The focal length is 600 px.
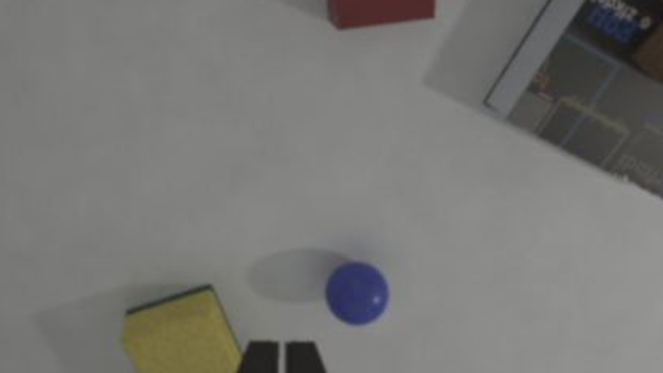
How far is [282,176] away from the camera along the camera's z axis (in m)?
0.348

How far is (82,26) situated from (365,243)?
20.6 cm

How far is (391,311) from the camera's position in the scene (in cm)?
40.7

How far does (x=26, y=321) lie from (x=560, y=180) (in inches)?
13.58

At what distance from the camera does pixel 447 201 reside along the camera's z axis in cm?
37.8

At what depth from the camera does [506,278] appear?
0.413 metres

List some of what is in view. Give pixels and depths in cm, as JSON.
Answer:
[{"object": "sponge", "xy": [184, 356], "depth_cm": 35.2}, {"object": "book", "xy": [598, 72], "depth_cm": 32.6}, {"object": "ball", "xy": [356, 294], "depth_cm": 35.1}]

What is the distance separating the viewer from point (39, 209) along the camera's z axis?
1.073 feet

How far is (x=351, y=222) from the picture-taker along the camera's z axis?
37.1 cm

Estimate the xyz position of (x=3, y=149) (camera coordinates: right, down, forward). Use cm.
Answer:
(-17.6, -2.0, 30.9)

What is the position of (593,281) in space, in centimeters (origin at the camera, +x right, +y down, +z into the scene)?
(18.0, 6.6, 42.9)

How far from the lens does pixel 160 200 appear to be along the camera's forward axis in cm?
33.9

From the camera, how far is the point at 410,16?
29.7cm
